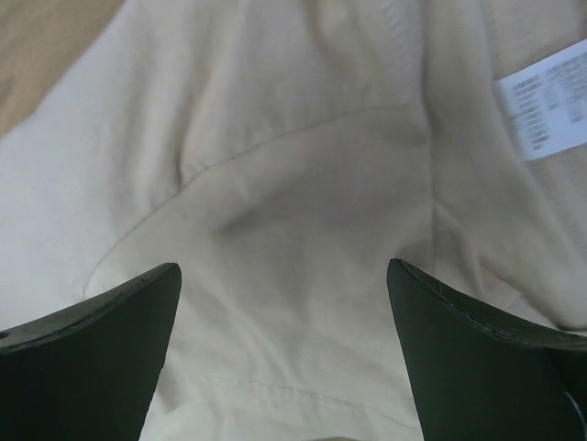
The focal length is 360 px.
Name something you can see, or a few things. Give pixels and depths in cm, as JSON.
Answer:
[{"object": "white label", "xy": [546, 105], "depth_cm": 12.2}]

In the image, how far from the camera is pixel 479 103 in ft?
0.419

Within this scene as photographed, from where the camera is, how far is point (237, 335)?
0.685 feet

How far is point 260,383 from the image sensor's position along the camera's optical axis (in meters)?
0.220

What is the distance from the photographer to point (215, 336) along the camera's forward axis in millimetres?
214

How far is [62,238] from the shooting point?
0.211m

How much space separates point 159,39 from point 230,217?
3.20 inches

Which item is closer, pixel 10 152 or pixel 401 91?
pixel 401 91

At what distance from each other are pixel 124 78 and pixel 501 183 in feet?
0.534

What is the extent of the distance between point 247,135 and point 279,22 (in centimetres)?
4.5

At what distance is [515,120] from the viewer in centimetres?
12.7

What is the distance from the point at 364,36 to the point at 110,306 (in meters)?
0.120

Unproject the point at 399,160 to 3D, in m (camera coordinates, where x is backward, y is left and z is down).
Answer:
(-0.144, -0.041, -0.025)

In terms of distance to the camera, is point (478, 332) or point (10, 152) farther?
point (10, 152)

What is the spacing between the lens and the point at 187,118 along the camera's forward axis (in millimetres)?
159

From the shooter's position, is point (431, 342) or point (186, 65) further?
point (186, 65)

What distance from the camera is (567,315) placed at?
0.154m

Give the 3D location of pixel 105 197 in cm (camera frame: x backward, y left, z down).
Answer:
(-19.0, 10.0, -1.4)
